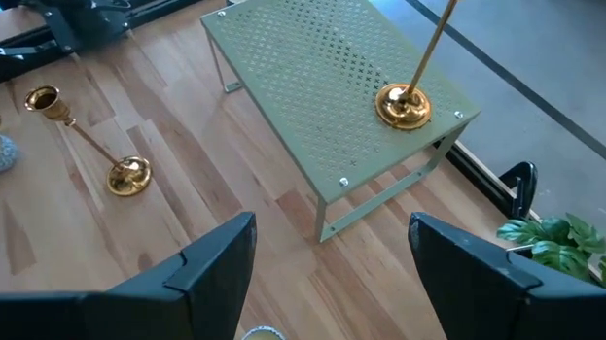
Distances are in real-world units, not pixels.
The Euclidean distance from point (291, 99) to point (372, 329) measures 315 mm.
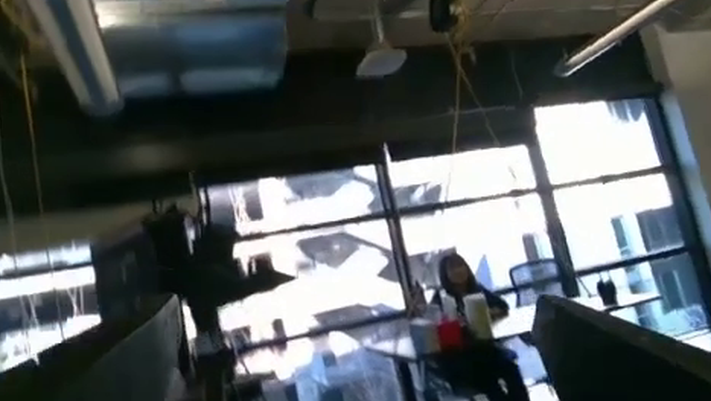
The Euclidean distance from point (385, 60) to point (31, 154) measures 2465 mm.
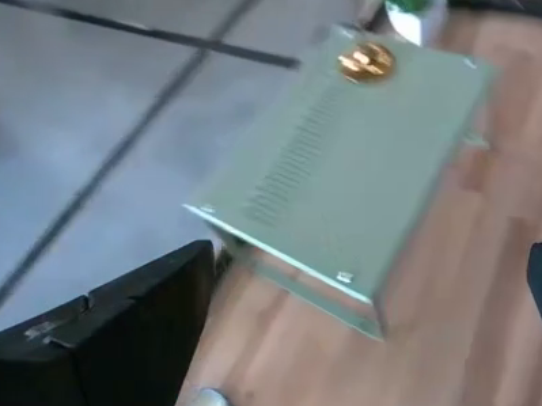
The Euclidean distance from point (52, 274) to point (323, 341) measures 1573 mm.
